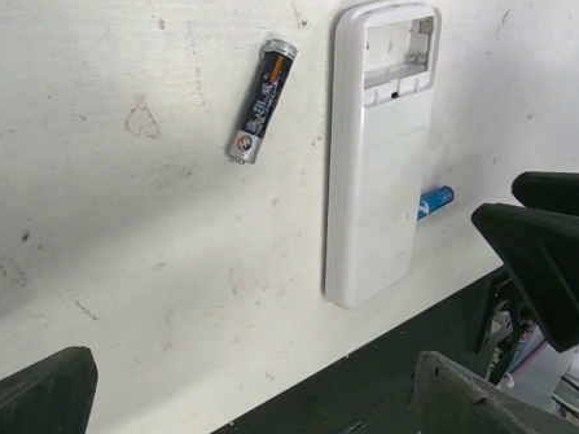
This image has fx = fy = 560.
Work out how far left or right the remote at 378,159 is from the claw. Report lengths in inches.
For the remote at 378,159: 1.9 in to the right.
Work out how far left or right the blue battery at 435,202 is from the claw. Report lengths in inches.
For the blue battery at 435,202: 3.7 in to the right.
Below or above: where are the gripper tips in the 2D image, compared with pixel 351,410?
The gripper tips appear above pixel 351,410 in the 2D image.
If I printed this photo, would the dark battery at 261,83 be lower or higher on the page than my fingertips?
In the photo, the dark battery at 261,83 appears higher than the fingertips.
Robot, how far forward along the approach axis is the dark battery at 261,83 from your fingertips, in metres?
Around 0.095 m forward.
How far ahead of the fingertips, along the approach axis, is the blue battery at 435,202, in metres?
0.155 m ahead.
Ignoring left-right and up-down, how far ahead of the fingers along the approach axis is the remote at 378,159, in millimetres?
I'd say 112 mm.
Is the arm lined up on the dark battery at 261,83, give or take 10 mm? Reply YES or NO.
NO
